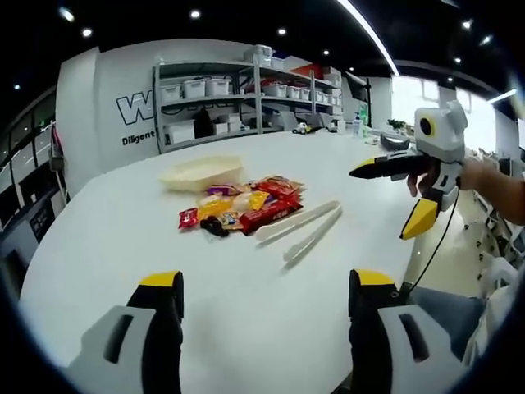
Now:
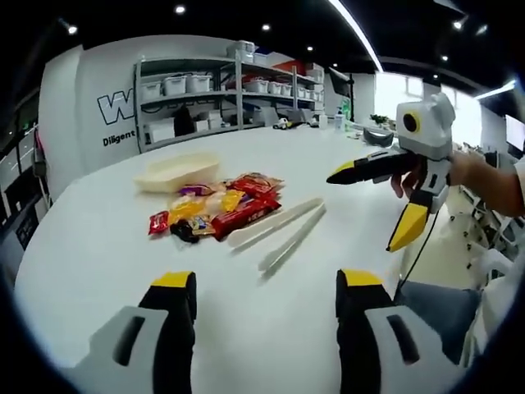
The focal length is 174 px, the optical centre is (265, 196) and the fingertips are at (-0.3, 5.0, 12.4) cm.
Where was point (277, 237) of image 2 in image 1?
[299, 233]
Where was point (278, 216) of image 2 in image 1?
[300, 215]
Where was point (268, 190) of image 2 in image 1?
[291, 192]
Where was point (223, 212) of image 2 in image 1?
[250, 210]
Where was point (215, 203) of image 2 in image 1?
[242, 202]
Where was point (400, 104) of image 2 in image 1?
[418, 109]
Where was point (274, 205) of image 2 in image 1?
[296, 206]
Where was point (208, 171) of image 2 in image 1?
[232, 173]
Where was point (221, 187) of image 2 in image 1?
[246, 188]
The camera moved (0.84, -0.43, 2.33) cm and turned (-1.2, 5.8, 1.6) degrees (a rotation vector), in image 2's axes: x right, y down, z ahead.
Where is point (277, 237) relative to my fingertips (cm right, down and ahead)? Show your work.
Match in image 1: (299, 233)
Lens distortion: small
Corrected for the turn = (299, 233) rotated by (1.2, -5.8, -1.6) degrees = (282, 228)
Shift in y = 228 - 237 = -9 px, too small to triangulate
Depth by eye ≈ 18.9 cm
Right of the camera = (x - centre x) · depth / focal length = (277 - 265) · 18.9 / 174 = 1.3 cm
Down from the camera = (y - centre y) · depth / focal length = (237 - 196) · 18.9 / 174 = 4.5 cm
From the fingertips = (right, down, depth) - fingertips = (1.3, 4.5, 18.9) - (-0.3, 5.0, 12.4) = (1.6, -0.5, 6.5) cm
Between the fingers? no
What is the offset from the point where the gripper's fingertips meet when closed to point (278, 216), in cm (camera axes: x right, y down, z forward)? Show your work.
Match in image 1: (300, 215)
Lens distortion: small
Corrected for the turn = (300, 215) rotated by (1.2, -5.8, -1.6) degrees = (282, 210)
Shift in y = 210 - 216 = -6 px, too small to triangulate
Depth by eye ≈ 21.1 cm
Right of the camera = (x - centre x) · depth / focal length = (278 - 265) · 21.1 / 174 = 1.6 cm
Down from the camera = (y - centre y) · depth / focal length = (216 - 196) · 21.1 / 174 = 2.4 cm
From the fingertips = (right, down, depth) - fingertips = (1.6, 2.4, 21.1) - (-0.3, 5.0, 12.4) = (1.9, -2.6, 8.7) cm
Between the fingers? no
